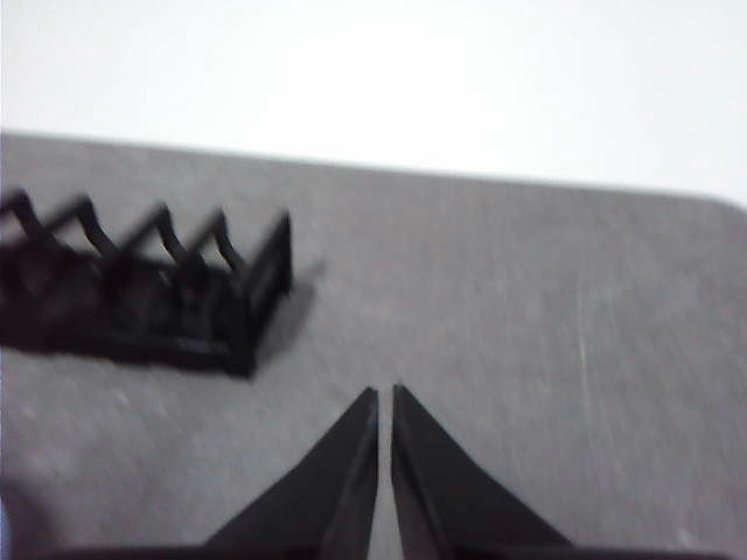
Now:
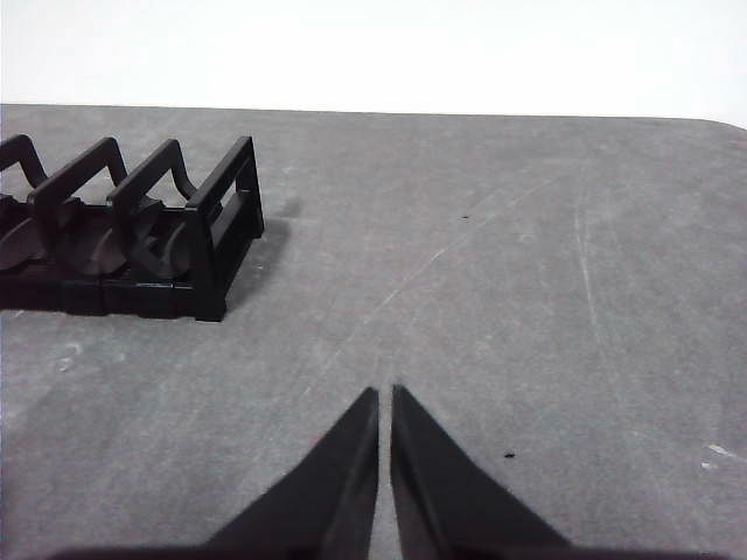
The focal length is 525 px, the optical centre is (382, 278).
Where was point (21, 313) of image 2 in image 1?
[74, 361]
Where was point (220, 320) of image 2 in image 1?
[249, 377]
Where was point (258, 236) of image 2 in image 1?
[286, 293]
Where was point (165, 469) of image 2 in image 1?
[198, 521]
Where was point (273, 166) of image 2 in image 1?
[303, 222]
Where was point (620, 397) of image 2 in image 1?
[602, 482]
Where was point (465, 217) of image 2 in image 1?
[476, 286]
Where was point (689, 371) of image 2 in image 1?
[667, 461]
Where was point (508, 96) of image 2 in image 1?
[525, 162]
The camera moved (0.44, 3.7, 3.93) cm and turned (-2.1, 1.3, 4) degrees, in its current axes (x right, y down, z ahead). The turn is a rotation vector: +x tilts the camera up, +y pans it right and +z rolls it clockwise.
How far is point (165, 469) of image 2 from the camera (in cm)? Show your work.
Match in image 1: (198, 521)
Lens distortion: small
With the camera's turn undone = (198, 521) rotated by (2.1, -1.3, -4) degrees = (204, 512)
Disparity in y = 512 - 469 = 43 px
Pixels from centre = 512 - 278 = 234 px
Depth = (focal length * move down - pixels from centre * move ahead) / disparity = (525 * 3.7 - 234 * 3.93) / 43 = (1942.5 - 919.62) / 43 = 1022.88 / 43 = 23.8 cm
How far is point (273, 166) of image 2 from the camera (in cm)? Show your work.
Match in image 1: (303, 222)
Lens distortion: small
With the camera's turn undone = (303, 222) rotated by (2.1, -1.3, -4) degrees = (286, 208)
Disparity in y = 208 - 166 = 42 px
Pixels from centre = 208 - 278 = -70 px
Depth = (focal length * move down - pixels from centre * move ahead) / disparity = (525 * 3.7 - (-70) * 3.93) / 42 = (1942.5 - (-275.1)) / 42 = 2217.6 / 42 = 52.8 cm
